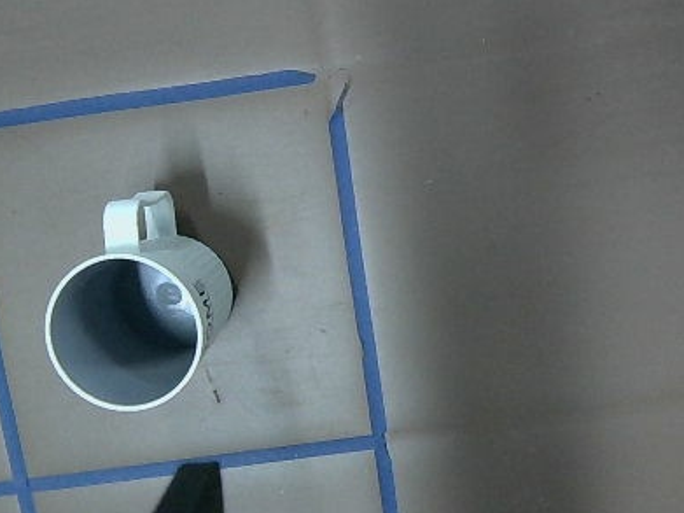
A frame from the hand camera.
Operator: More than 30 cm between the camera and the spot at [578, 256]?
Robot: Yes.
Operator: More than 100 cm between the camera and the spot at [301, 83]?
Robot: No.
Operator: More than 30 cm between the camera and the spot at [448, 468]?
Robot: Yes.
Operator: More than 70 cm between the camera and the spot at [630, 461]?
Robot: No.
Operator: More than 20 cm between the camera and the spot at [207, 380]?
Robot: Yes.
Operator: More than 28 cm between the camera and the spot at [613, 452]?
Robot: Yes.
